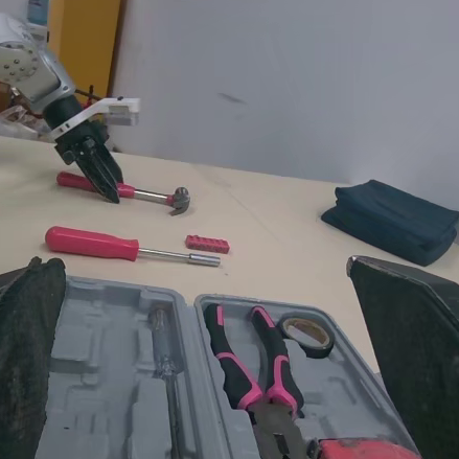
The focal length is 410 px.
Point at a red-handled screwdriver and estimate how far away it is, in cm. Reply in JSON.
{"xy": [63, 239], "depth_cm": 37.7}
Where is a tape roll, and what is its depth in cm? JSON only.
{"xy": [307, 331], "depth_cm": 33.0}
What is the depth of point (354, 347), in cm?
31.3
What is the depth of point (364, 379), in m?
0.286
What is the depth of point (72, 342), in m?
0.253
